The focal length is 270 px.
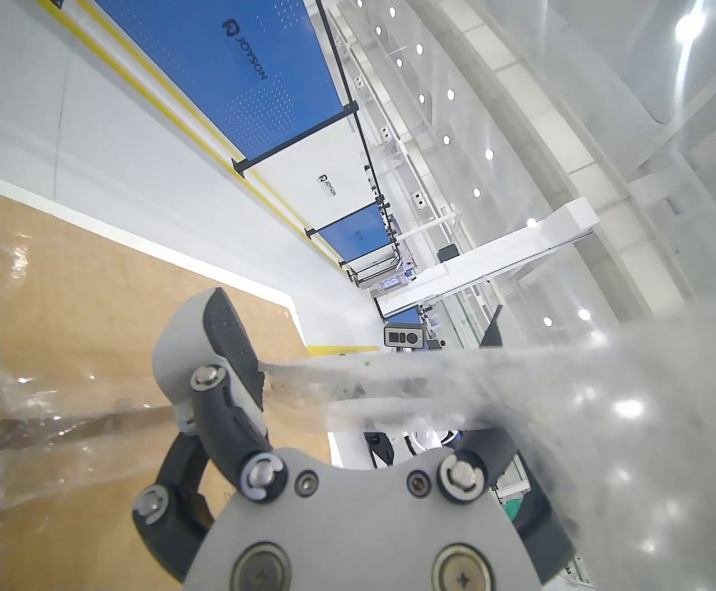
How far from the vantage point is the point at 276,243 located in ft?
8.472

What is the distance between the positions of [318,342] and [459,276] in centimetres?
519.1

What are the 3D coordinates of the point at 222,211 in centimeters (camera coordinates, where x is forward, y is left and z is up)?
(185.5, 100.7, 59.9)

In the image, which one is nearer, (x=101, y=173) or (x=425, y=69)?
(x=101, y=173)

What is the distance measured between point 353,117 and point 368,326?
3.831 m

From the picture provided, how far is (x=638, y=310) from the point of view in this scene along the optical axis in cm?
579.8

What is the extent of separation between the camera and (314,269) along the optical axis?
3526mm

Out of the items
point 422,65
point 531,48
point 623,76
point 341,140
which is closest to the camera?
point 341,140

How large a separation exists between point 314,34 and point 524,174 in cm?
765.4

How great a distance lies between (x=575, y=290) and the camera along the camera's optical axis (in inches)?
275.83

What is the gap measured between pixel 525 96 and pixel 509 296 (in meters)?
5.572

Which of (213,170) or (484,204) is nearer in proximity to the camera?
(213,170)

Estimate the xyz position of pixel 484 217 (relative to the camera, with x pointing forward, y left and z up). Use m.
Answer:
(8.697, -3.919, 2.573)

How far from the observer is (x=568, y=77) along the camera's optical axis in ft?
19.687

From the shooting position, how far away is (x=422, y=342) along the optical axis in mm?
423

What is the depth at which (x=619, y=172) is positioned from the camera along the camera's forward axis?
227.47 inches

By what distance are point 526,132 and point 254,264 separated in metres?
8.304

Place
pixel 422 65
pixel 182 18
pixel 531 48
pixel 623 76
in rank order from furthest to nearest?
1. pixel 422 65
2. pixel 531 48
3. pixel 623 76
4. pixel 182 18

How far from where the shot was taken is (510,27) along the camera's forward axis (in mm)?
6597

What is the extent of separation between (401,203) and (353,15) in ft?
21.912

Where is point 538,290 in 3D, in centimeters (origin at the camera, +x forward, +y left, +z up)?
(809.1, -533.3, 15.9)

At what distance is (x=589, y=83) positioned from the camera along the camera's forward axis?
5663 mm

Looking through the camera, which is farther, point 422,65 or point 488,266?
point 422,65
